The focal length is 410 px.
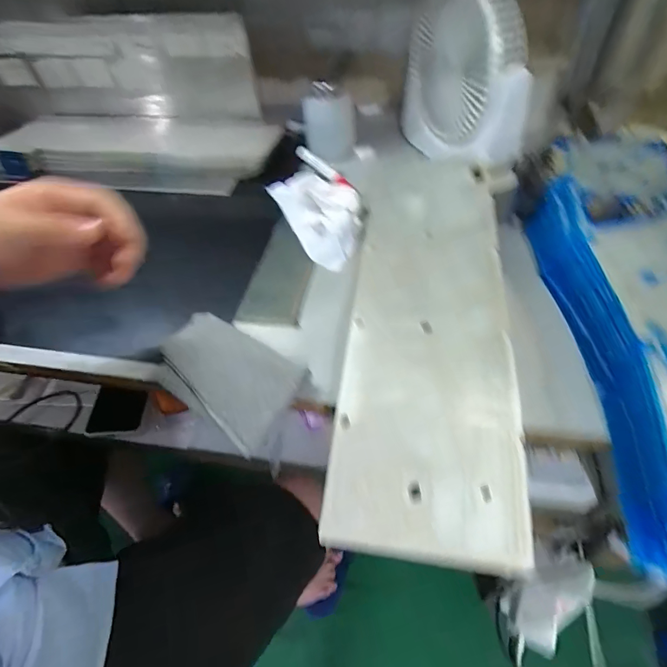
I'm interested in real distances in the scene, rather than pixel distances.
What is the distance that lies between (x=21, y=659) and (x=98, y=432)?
257 millimetres

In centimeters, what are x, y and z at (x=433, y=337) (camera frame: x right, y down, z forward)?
(7.9, 0.3, 32.3)

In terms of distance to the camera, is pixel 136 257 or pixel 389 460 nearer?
pixel 389 460

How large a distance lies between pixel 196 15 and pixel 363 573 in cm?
114.7

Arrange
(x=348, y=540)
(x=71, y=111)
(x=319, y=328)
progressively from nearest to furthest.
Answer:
(x=348, y=540)
(x=319, y=328)
(x=71, y=111)

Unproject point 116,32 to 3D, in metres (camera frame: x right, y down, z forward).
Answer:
(-0.304, -0.423, 0.577)

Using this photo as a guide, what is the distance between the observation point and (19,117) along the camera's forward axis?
694 mm

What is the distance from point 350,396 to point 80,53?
0.686 metres

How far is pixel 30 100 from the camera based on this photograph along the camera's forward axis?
680mm

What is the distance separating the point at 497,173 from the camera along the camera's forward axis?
45.1 cm

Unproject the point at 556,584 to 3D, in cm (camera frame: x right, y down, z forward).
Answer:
(28.2, 31.8, 52.0)

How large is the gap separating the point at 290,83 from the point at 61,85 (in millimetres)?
373

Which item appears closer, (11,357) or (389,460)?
(389,460)

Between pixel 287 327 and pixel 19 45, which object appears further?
pixel 19 45

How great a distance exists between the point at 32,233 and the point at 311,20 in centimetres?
75.7

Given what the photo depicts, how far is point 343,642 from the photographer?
0.915m

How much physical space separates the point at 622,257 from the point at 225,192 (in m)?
0.479

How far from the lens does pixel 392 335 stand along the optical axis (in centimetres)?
32.4

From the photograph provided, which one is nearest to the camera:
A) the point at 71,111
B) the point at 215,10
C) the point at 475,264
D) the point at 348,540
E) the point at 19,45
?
the point at 348,540

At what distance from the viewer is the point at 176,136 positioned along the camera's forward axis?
666 millimetres

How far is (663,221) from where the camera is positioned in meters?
0.384

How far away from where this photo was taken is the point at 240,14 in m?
0.566

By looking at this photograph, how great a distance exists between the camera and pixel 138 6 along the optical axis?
1.772 feet
